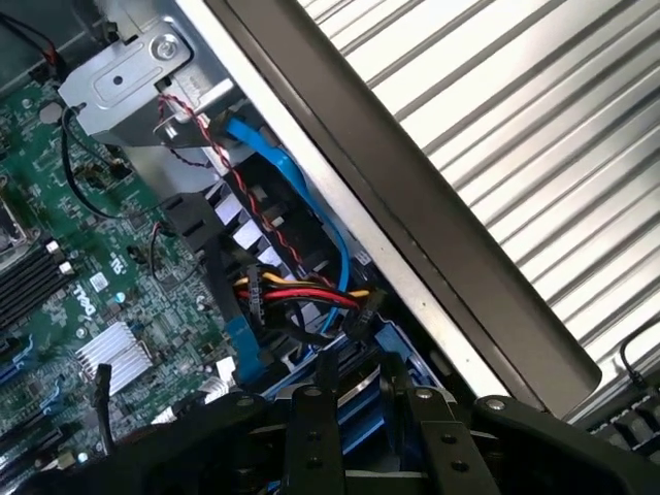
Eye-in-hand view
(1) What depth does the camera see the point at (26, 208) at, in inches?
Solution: 13.5
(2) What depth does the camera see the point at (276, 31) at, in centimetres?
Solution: 18.4
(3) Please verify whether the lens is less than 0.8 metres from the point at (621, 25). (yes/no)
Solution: yes
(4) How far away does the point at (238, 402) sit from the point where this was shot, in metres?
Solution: 0.102
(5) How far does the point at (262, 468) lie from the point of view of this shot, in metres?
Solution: 0.100
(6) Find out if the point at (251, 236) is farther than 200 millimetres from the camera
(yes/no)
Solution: yes
